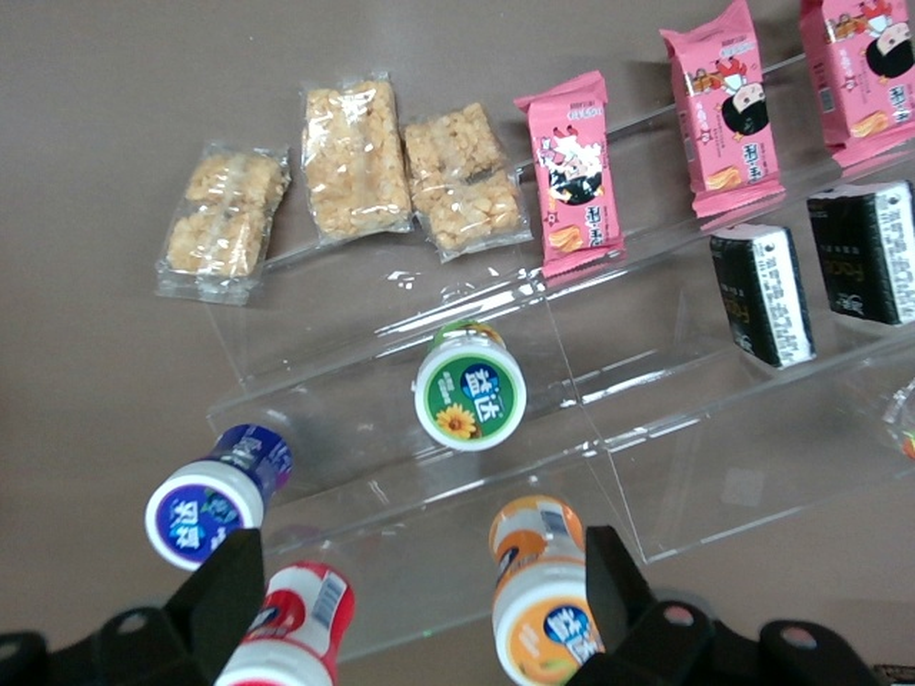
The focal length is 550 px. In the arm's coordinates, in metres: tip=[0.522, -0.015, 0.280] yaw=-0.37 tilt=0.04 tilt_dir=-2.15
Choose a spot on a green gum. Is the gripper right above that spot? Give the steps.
Green gum: pixel (471, 388)
Spot straight below the gripper: (447, 411)
Offset right in the image: about 0.012 m
Offset up in the image: about 0.012 m
Image right, in the arm's axes = (cos(yaw), sin(yaw)) = (cos(-0.37), sin(-0.37)) = (0.932, -0.362)
Image up, in the arm's axes = (-sin(yaw), cos(yaw)) = (0.362, 0.932)
Move = offset right * image right + offset up * image up = 0.012 * (0.932, -0.362) + 0.012 * (0.362, 0.932) = (0.016, 0.007) m
Goal = tip + move = (0.522, -0.015) + (0.016, 0.007) = (0.538, -0.008) m
Length of the move = sqrt(0.016^2 + 0.007^2) = 0.017 m
Lined up (within 0.02 m)? 0.017 < 0.02, so yes
